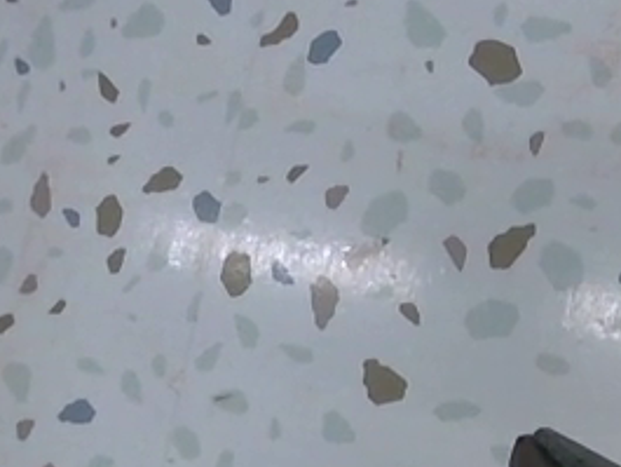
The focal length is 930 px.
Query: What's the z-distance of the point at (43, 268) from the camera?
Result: It's roughly 16.6 in from the lens.
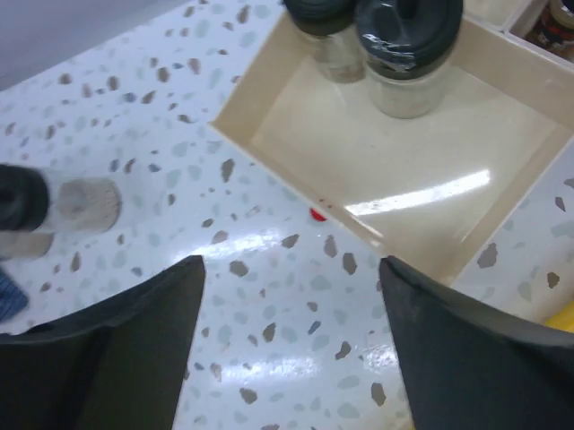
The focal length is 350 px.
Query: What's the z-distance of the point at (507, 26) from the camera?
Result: It's roughly 8.9 in from the lens.
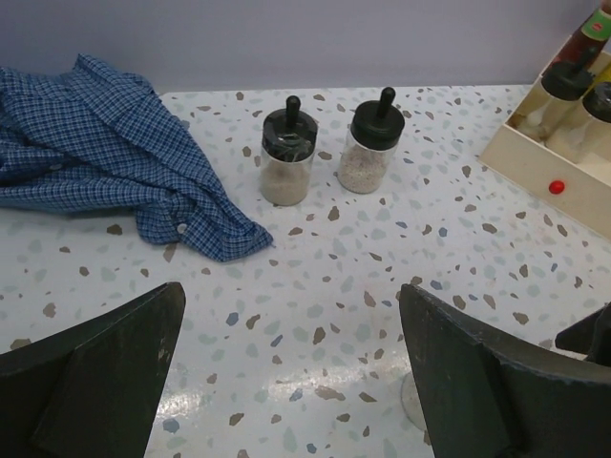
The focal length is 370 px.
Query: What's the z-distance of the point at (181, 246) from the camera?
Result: It's roughly 17.4 in from the lens.
